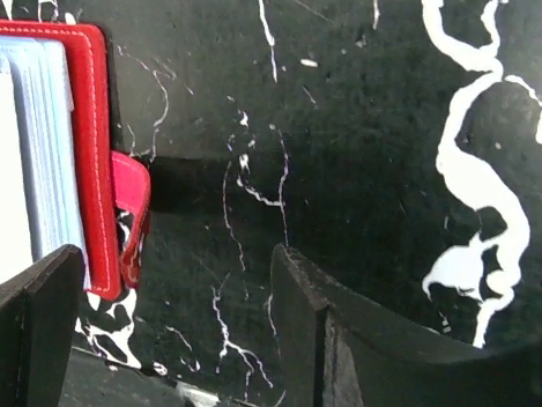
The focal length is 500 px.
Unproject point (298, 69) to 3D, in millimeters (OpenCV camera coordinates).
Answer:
(7, -37, 140)

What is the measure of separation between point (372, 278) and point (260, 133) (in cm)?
5.6

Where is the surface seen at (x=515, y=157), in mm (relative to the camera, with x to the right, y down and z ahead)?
(60, -11, 134)

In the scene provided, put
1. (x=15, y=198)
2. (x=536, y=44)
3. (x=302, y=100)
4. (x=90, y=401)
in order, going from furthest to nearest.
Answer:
1. (x=90, y=401)
2. (x=15, y=198)
3. (x=302, y=100)
4. (x=536, y=44)

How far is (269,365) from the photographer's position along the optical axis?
0.189 m

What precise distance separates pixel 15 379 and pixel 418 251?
112 millimetres

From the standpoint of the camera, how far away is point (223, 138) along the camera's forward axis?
0.156m

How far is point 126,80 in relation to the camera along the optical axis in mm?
158

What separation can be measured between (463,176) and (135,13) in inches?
4.11

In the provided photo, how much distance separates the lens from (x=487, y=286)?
0.151 m

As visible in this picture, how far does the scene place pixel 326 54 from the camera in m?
0.137

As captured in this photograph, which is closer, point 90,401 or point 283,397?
point 283,397

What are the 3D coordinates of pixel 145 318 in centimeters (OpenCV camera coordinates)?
(-5.2, 4.7, 20.1)

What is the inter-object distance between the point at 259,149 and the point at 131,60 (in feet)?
0.164

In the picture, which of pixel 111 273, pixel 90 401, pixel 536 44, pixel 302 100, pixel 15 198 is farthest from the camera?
pixel 90 401

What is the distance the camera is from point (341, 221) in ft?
0.511

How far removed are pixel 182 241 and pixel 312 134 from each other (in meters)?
0.063

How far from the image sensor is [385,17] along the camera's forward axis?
5.07 inches

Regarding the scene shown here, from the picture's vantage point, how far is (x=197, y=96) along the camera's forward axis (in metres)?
0.153

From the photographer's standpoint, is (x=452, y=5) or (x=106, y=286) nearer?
(x=452, y=5)

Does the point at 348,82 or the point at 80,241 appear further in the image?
the point at 80,241

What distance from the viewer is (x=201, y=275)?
18.2cm

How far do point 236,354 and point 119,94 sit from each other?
0.346 feet
